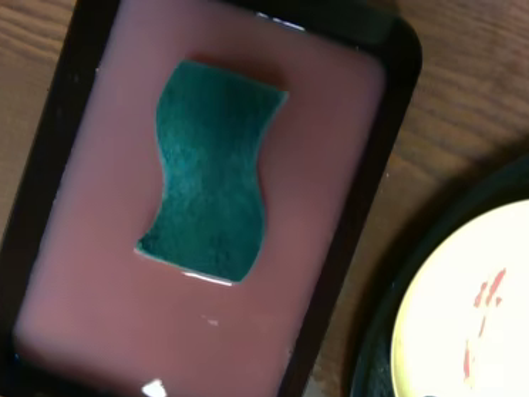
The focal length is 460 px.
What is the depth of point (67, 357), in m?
0.296
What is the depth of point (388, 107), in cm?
27.7
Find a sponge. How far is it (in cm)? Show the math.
Position in the image: (212, 168)
Endpoints: (194, 275), (226, 69)
Span in the image = √((226 - 194)² + (275 - 69)²) = 208 px
Real span ≈ 11.7 cm
Depth = focal length · real span / span in the image = 460 · 11.7 / 208 = 25.9 cm
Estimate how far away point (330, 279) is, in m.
0.279
